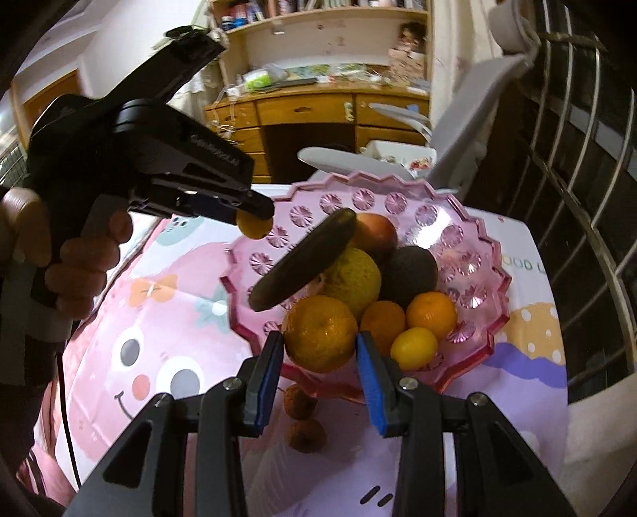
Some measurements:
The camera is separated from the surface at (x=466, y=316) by eight inches.
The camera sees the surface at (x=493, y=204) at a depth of twenty-eight inches.
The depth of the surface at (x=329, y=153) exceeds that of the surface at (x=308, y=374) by twelve inches.
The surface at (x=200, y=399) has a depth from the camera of three inches.
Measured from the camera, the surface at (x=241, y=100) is thirty-eight inches away.
